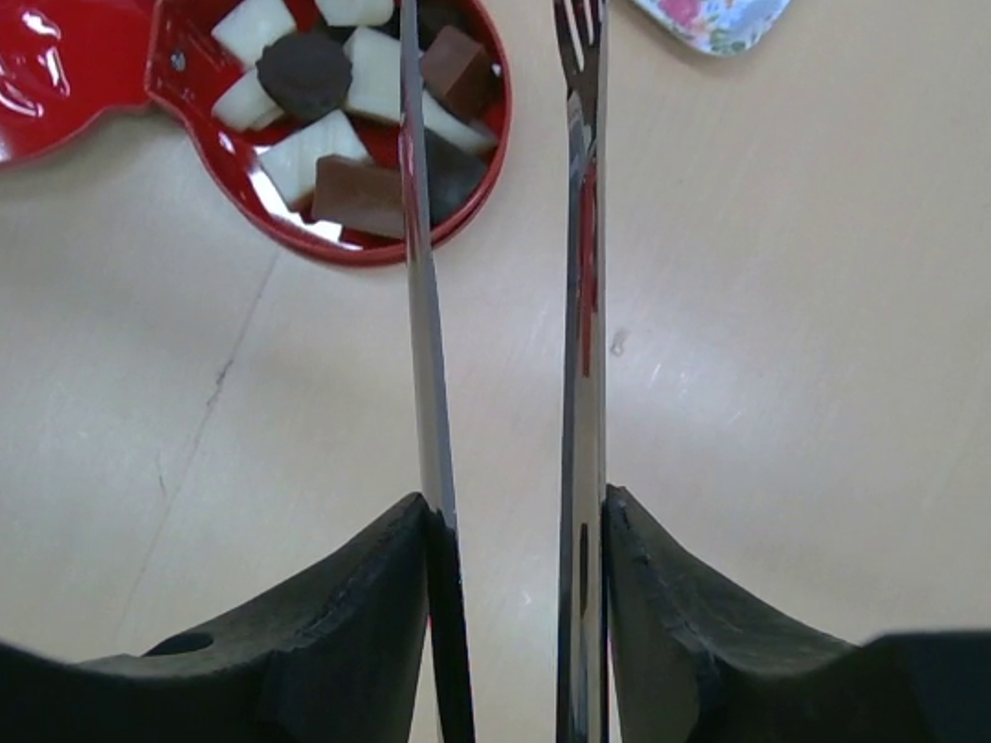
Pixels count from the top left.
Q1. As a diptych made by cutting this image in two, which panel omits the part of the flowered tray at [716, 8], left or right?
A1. left

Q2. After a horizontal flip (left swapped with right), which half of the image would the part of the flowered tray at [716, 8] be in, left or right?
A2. left

